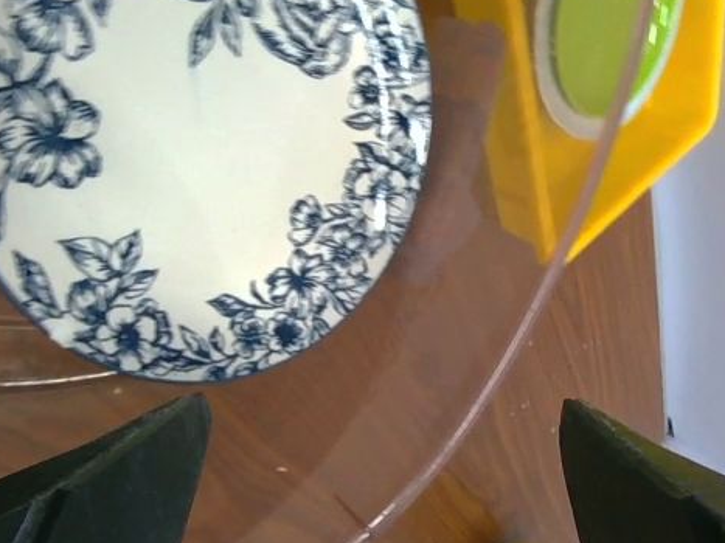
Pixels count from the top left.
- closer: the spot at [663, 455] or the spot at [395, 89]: The spot at [663, 455]
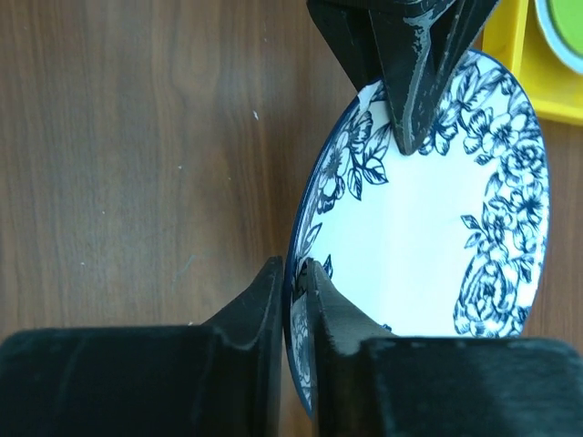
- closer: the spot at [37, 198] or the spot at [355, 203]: The spot at [355, 203]
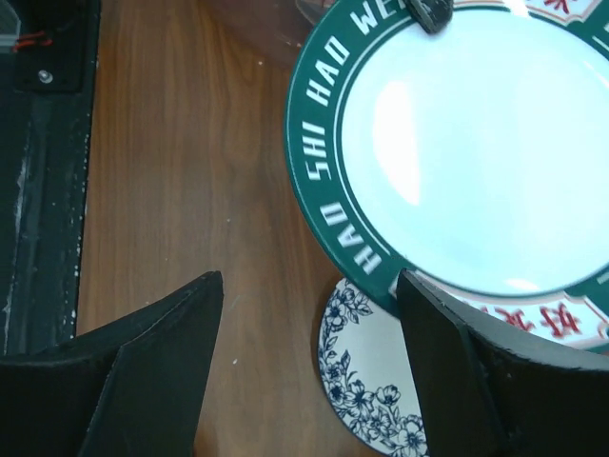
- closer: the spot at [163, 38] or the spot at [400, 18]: The spot at [400, 18]
